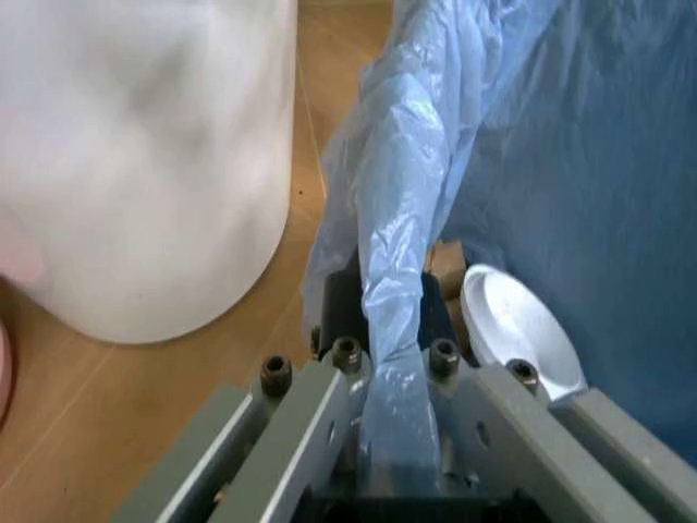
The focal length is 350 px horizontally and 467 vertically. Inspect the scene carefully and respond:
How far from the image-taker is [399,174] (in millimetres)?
103

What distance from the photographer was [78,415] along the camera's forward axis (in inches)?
15.22

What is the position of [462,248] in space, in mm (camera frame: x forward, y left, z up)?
(247, -81, 7)

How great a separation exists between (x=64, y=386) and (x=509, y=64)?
48.9 centimetres

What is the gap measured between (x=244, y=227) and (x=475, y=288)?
0.24 meters

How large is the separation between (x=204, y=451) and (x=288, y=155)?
37.2 centimetres

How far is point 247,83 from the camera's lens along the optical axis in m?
0.26

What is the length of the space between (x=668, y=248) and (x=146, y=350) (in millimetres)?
478

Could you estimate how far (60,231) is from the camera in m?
0.26

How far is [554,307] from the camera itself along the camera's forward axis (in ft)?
0.78

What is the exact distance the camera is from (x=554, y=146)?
0.654ft

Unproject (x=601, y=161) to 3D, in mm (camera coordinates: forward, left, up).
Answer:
(192, -139, 41)

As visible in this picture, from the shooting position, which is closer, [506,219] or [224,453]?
[224,453]

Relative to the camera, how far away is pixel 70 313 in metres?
0.37

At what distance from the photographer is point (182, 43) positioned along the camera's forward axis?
205 millimetres

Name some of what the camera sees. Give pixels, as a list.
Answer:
- white round lid (517, 327)

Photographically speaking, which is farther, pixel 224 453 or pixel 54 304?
pixel 54 304

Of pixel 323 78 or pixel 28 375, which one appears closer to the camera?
pixel 28 375
